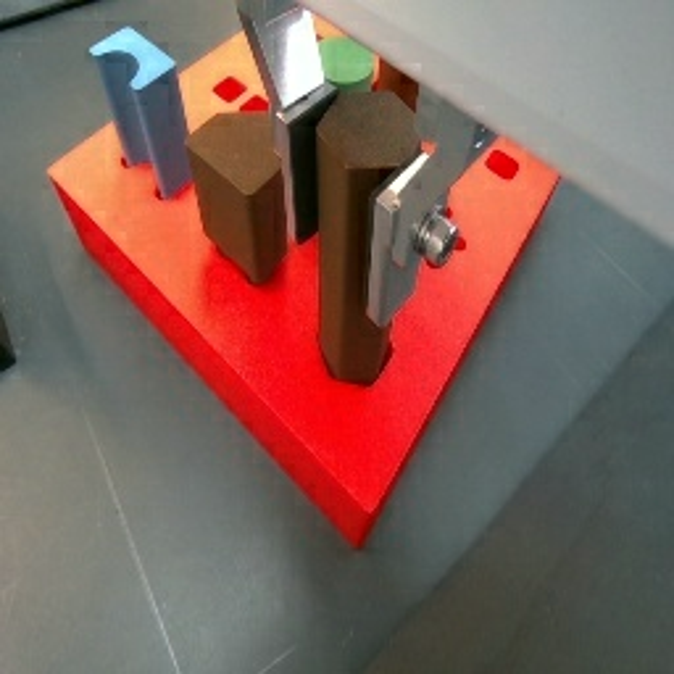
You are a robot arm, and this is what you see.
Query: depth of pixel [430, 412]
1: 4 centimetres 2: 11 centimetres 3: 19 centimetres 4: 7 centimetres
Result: 3
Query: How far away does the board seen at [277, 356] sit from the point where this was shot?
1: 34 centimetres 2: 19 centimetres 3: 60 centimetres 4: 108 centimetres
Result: 2
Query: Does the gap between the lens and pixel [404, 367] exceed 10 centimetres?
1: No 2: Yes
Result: 2
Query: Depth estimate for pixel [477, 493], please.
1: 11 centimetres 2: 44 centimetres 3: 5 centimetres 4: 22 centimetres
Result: 4
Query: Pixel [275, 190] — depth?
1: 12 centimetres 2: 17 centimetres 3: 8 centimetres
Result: 2
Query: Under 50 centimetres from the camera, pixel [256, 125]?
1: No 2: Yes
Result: 2
